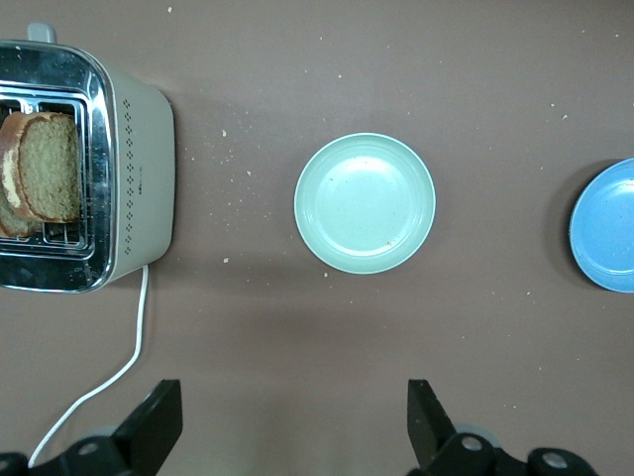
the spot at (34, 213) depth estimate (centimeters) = 35.8
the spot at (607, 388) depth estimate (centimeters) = 61.0
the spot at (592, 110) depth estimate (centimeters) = 54.1
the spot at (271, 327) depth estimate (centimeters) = 59.7
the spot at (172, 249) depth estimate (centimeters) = 57.8
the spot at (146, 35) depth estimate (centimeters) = 52.8
